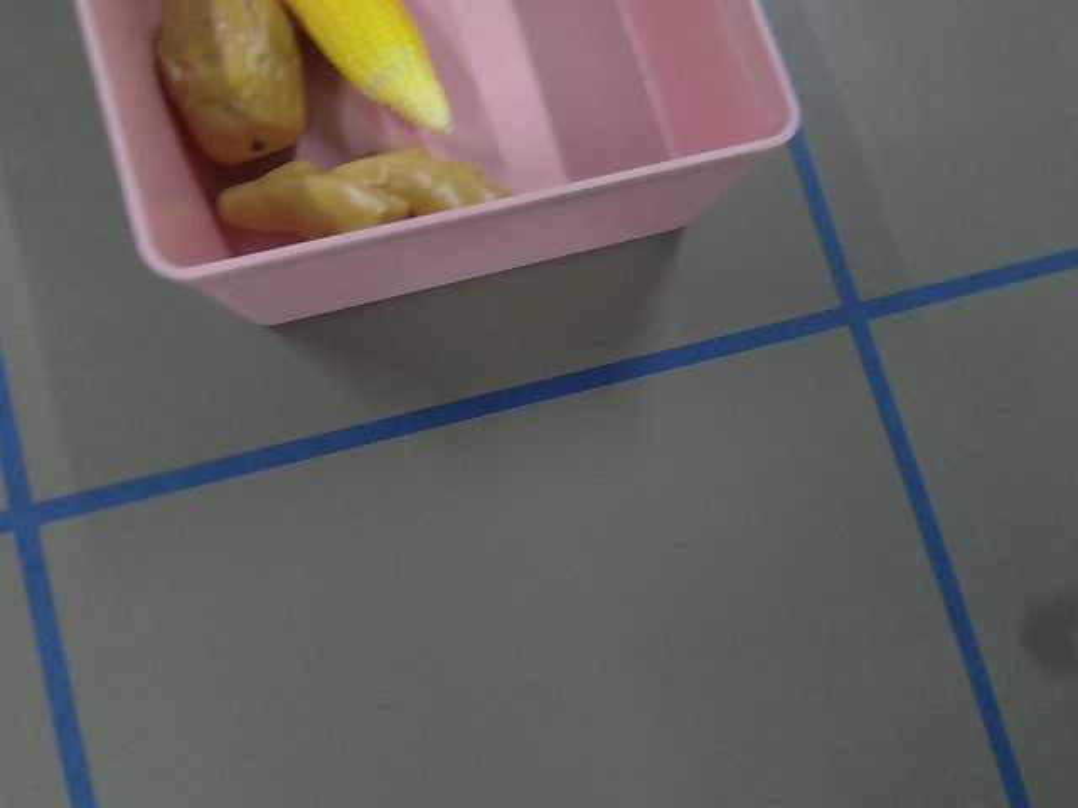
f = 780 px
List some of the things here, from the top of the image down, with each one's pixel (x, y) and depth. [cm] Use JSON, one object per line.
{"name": "yellow corn", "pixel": [378, 46], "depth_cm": 34.7}
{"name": "brown potato", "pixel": [231, 71], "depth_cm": 33.0}
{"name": "pink plastic bin", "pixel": [607, 122], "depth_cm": 39.6}
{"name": "brown ginger root", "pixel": [298, 199], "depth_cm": 34.4}

